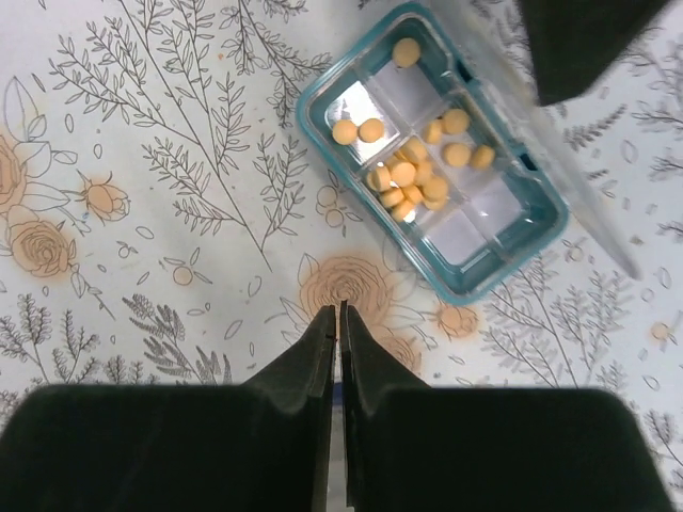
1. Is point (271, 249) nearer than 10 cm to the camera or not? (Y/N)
N.
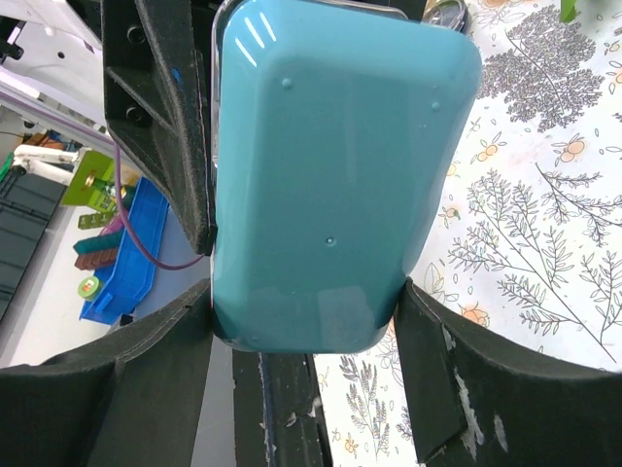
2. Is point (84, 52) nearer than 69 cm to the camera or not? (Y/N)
Y.
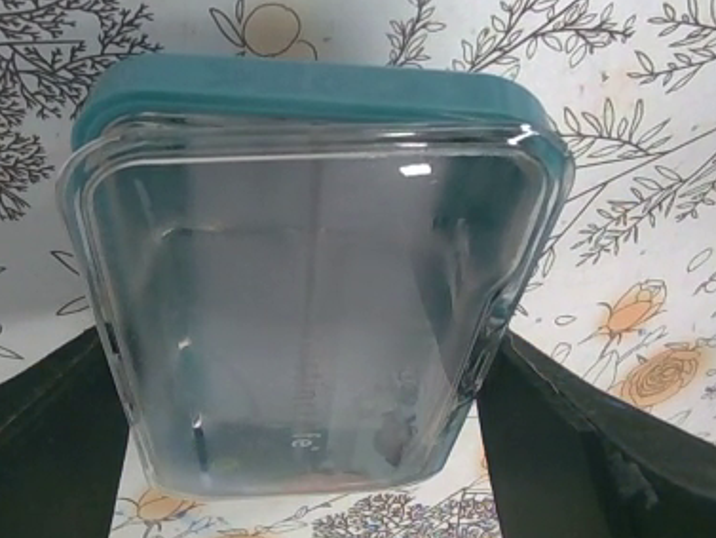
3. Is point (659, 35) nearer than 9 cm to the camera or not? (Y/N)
N.
